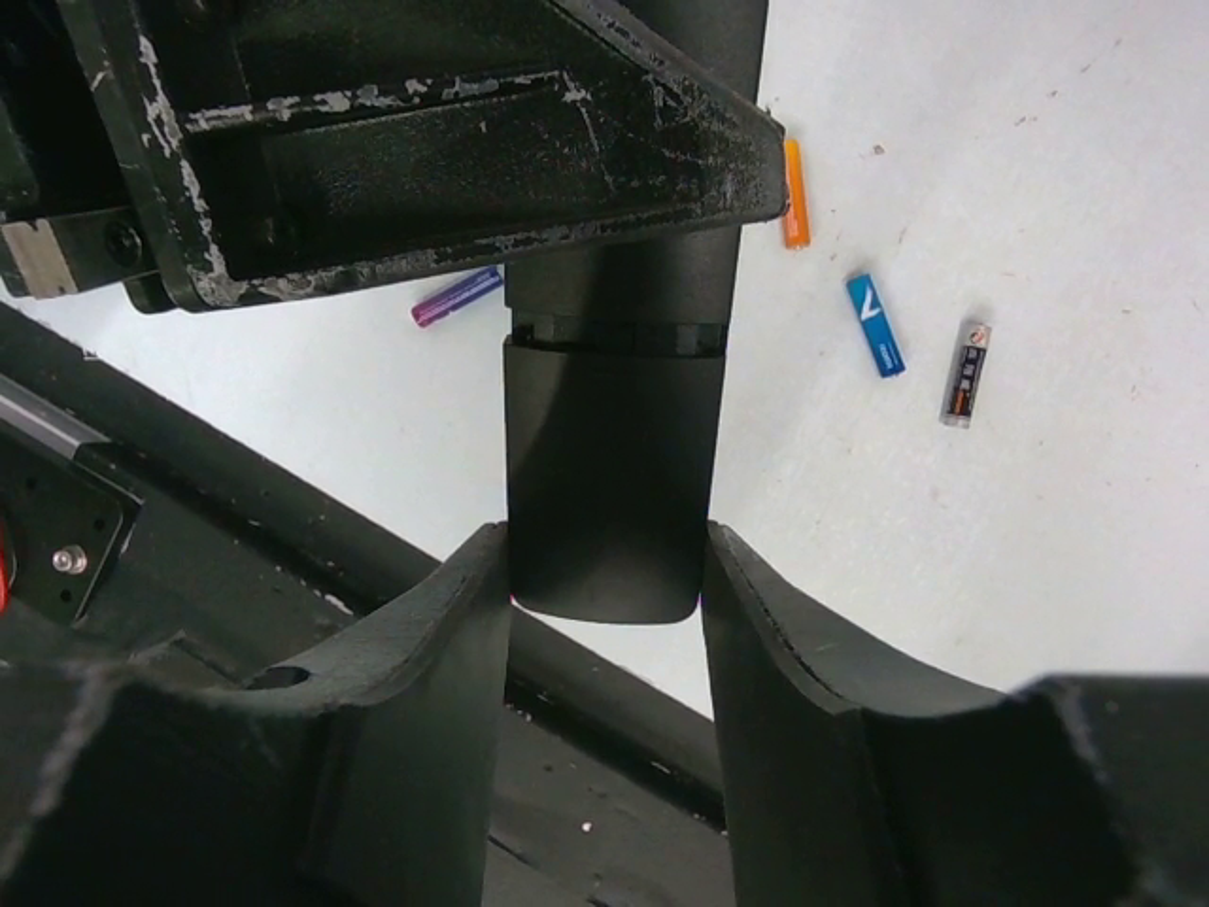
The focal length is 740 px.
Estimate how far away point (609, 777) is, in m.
0.333
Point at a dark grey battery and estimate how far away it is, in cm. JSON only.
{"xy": [966, 371], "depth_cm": 29.8}
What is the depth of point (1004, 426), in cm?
30.6
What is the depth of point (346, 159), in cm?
9.7
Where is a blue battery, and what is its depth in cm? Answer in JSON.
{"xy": [873, 324], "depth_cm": 30.2}
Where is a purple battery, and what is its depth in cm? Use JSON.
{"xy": [459, 297], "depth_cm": 32.3}
